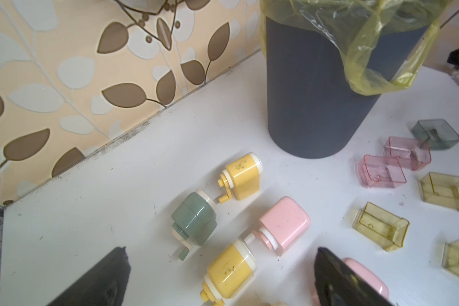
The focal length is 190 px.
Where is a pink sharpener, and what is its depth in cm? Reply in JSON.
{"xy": [284, 223], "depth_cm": 28.0}
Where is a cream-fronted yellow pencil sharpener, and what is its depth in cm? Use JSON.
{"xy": [239, 177], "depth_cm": 33.3}
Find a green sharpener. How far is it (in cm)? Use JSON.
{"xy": [194, 215], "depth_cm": 30.8}
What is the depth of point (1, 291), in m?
0.364
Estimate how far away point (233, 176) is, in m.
0.332
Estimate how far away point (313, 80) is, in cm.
27.0
